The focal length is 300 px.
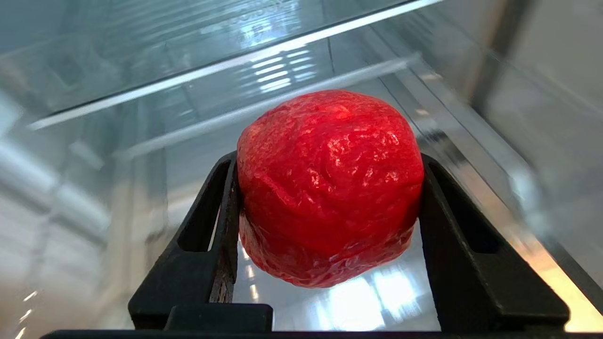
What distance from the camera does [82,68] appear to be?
291mm

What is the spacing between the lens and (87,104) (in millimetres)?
315

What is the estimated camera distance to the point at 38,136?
0.327 metres

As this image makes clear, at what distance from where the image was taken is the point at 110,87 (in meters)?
0.312

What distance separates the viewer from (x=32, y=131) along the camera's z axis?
1.057 ft

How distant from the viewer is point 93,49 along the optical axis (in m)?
0.282

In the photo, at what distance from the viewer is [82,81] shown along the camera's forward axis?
30.0cm

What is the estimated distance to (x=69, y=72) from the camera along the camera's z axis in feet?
0.955
